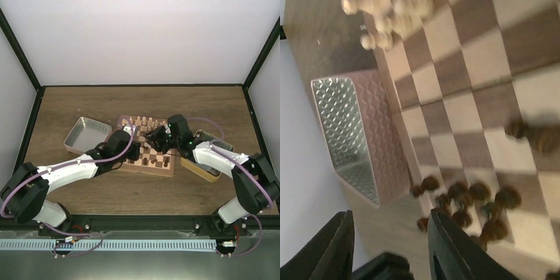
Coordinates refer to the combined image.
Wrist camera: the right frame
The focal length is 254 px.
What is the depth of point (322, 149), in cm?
71.3
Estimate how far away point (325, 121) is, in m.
0.44
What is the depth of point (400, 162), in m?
0.33
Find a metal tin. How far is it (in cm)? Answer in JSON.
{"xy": [355, 135], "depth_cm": 46.0}
